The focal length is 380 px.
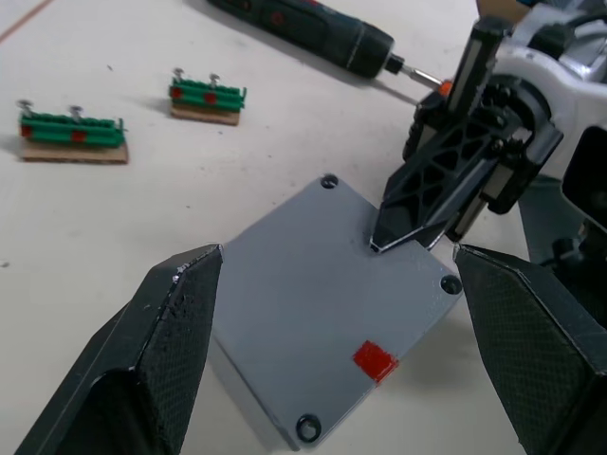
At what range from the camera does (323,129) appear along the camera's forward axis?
0.900 ft

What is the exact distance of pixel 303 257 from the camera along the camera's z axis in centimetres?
13.5

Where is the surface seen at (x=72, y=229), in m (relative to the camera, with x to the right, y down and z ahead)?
(-0.112, 0.002, 0.179)

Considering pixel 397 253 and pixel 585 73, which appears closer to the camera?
pixel 397 253

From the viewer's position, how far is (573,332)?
6.0cm

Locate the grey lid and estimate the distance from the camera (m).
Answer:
(322,302), 0.126 m

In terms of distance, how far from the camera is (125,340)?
61mm

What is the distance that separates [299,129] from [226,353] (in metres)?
0.185

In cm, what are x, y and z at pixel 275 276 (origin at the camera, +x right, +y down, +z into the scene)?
(-1.0, 1.8, 13.1)

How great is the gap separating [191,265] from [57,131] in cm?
16.4

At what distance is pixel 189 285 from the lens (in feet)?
0.252

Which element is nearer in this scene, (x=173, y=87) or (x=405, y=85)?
(x=173, y=87)

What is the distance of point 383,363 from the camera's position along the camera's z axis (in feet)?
0.383

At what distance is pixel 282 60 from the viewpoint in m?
0.303

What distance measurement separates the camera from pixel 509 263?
7.9cm

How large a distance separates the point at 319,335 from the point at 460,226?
0.112m

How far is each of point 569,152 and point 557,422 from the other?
0.486ft

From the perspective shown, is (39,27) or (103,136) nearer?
(103,136)
